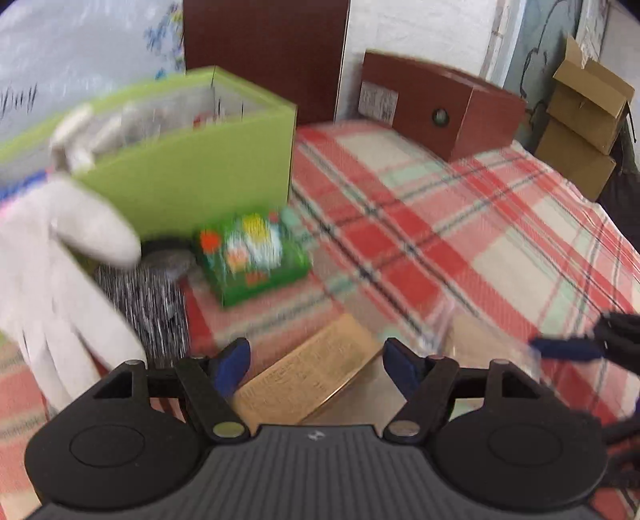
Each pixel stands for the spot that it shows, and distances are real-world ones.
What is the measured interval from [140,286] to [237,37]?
0.273 metres

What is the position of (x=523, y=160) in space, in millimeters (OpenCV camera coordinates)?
(390, -207, 431)

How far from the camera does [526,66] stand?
595 millimetres

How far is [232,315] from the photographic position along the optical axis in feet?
0.562

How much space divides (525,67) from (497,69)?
0.846 ft

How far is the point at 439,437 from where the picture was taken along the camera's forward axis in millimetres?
55

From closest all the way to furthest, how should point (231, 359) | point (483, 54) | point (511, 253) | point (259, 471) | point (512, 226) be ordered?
point (259, 471), point (231, 359), point (511, 253), point (512, 226), point (483, 54)

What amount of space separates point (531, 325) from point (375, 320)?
140 mm

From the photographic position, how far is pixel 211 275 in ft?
0.564

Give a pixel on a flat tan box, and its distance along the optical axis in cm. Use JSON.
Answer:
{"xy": [308, 380], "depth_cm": 11.9}

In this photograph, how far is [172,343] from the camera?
0.436 ft

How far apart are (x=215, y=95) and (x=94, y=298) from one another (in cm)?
23.8

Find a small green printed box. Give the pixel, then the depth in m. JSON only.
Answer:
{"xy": [256, 256], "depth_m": 0.181}

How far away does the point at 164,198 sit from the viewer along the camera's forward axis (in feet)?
0.511

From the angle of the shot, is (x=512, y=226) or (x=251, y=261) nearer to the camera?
(x=251, y=261)

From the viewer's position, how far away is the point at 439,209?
0.889ft

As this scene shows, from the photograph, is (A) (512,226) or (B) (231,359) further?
(A) (512,226)

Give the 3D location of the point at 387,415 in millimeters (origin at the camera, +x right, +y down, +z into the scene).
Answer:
(38, 78, 144)

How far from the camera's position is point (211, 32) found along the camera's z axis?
8.43 inches

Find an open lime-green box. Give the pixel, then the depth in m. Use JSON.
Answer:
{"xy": [188, 168], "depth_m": 0.153}

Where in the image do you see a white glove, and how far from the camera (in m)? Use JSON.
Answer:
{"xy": [60, 272], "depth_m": 0.104}
